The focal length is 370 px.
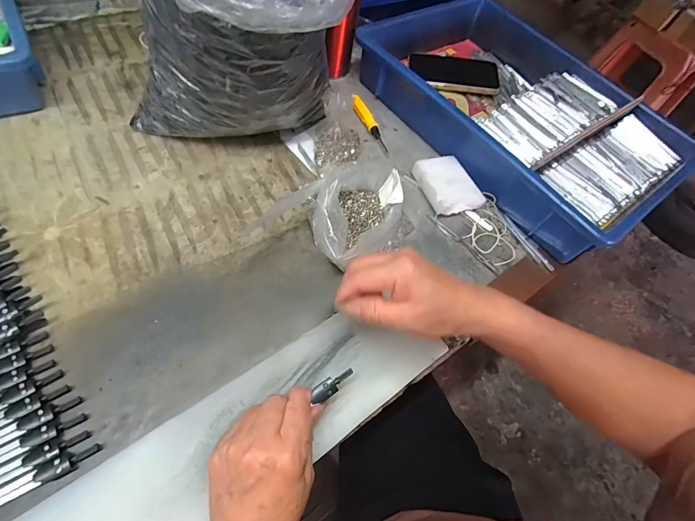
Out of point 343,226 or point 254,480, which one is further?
point 343,226

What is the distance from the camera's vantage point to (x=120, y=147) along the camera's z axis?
43.6cm

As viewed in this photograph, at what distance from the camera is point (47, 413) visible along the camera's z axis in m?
0.29

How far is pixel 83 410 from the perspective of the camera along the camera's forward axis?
0.978 ft

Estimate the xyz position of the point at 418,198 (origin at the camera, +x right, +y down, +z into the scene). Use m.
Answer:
(0.091, -0.079, 0.474)

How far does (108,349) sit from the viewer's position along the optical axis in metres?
0.33

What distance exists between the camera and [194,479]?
0.917ft

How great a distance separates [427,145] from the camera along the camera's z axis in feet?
1.73

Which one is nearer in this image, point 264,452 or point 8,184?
point 264,452

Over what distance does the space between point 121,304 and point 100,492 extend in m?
0.15

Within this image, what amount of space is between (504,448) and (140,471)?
0.92 metres

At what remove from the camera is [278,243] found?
1.345 feet

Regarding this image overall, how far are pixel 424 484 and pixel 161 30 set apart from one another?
0.51 m

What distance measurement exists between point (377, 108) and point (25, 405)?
51.5 cm

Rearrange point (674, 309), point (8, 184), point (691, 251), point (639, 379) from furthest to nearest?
1. point (691, 251)
2. point (674, 309)
3. point (8, 184)
4. point (639, 379)

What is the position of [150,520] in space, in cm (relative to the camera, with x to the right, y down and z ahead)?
(-13.9, 18.4, 26.4)

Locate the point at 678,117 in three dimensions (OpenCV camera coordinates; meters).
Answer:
(1.354, -0.587, 1.529)

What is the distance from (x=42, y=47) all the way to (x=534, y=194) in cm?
63.7

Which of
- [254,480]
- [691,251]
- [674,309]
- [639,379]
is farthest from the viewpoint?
[691,251]

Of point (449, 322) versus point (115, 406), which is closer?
point (449, 322)

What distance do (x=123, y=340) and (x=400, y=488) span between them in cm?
31.2

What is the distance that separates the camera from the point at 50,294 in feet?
1.11

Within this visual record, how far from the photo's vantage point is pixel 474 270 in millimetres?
432
